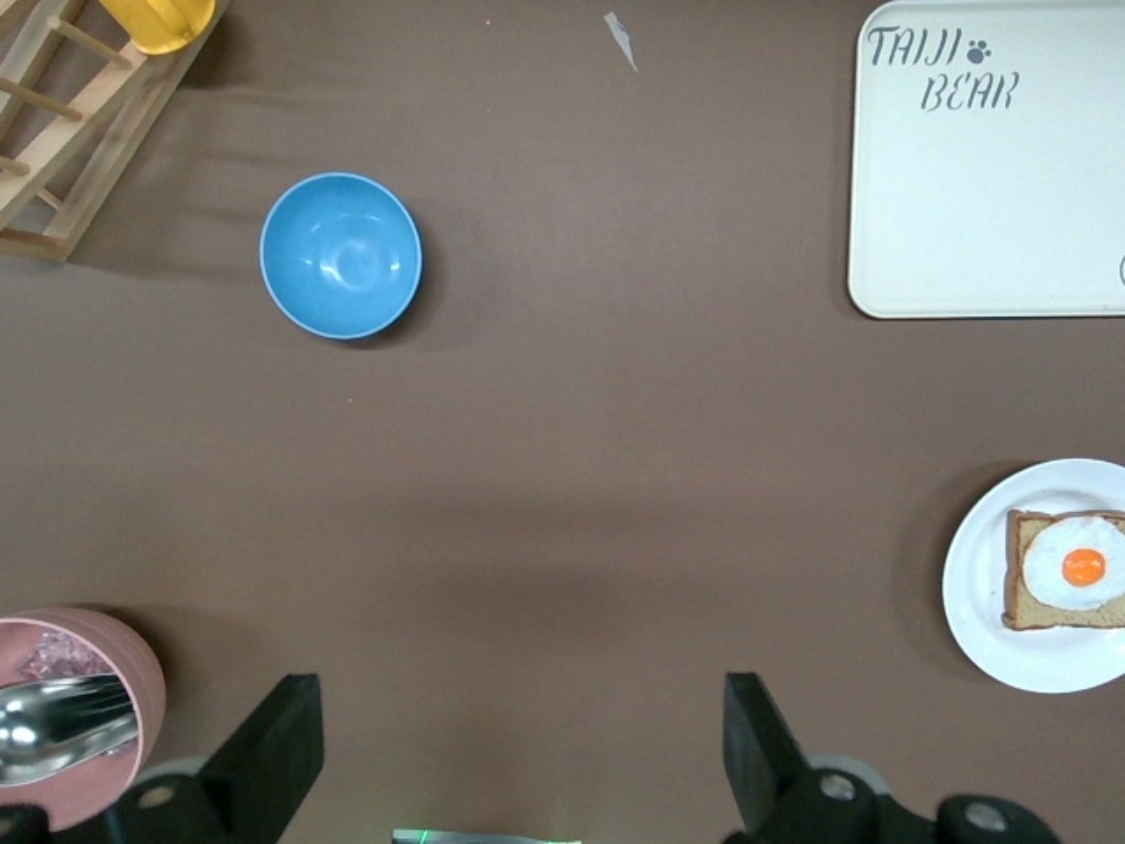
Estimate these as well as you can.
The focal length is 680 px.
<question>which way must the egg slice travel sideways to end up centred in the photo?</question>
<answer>Left</answer>
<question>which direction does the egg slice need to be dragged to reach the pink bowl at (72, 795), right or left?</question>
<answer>Left</answer>
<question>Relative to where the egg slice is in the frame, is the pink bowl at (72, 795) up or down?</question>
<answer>Down</answer>
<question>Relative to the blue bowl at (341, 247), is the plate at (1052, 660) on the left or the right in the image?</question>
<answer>Right</answer>
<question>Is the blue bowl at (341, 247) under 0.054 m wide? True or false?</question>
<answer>False</answer>
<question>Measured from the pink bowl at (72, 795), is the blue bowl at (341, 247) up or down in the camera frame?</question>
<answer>Up</answer>
